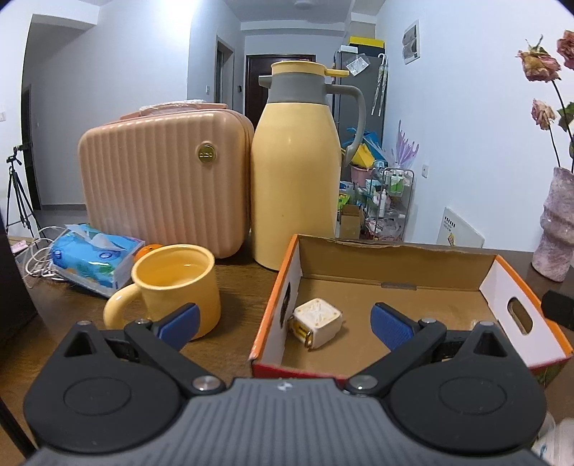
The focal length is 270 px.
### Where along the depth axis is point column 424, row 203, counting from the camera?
162 centimeters.

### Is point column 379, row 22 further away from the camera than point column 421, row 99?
Yes.

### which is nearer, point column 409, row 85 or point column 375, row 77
Point column 409, row 85.

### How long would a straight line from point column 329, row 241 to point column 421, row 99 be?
185 centimeters.

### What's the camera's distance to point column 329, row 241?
37 centimeters.

